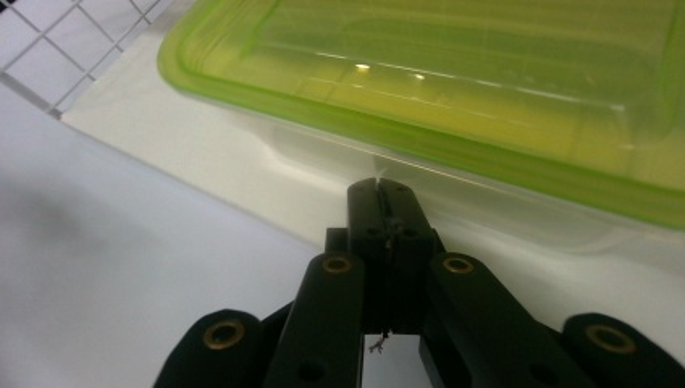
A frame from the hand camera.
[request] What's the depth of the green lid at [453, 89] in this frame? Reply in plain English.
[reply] The camera is 14.5 centimetres from the green lid at [453, 89].
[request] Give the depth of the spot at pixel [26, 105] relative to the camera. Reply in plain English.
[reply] Maybe 23.7 centimetres.
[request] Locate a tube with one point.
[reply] I don't see a tube.
